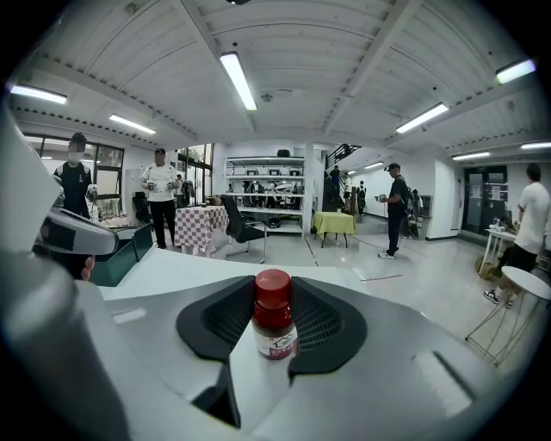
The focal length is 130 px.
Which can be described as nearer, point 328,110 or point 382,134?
point 328,110

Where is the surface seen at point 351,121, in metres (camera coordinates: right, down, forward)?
(1.899, -2.295, 2.507)

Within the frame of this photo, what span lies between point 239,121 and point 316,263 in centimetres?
366.1

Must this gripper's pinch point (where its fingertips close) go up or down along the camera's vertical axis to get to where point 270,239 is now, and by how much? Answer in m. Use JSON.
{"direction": "down", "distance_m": 0.478}

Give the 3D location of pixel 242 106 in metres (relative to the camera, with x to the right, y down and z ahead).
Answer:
(-0.618, -2.121, 2.059)

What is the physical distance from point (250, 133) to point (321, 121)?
6.435ft

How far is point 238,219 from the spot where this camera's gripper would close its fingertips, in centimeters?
154.0

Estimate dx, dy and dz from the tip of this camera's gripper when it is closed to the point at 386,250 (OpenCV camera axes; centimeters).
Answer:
(220.3, 62.5, 192.0)

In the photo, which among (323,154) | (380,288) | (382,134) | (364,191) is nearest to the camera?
(380,288)

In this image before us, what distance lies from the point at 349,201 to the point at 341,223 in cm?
356.2

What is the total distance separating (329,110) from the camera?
89.04 inches

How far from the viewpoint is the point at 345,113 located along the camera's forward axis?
2.235 metres

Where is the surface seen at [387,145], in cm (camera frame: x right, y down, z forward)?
(353.7, -219.0, 298.9)

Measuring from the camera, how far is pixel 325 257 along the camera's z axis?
203.1 cm

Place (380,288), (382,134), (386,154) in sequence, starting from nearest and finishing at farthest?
(380,288) < (382,134) < (386,154)

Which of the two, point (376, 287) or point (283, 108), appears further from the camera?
point (283, 108)

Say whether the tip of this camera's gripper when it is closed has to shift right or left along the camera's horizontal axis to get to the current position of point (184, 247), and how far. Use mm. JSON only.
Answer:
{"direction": "left", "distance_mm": 1469}

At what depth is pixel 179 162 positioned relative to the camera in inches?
191.84

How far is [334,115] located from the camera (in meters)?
2.234

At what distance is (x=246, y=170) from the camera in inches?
125.83

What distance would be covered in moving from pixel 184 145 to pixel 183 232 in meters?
3.491

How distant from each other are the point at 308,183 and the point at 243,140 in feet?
7.595

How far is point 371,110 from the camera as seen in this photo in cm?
190.7

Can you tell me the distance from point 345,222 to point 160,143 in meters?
6.162

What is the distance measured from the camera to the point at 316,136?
321.9 cm

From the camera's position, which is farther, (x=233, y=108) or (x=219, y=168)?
(x=219, y=168)

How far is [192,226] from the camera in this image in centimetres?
175.2
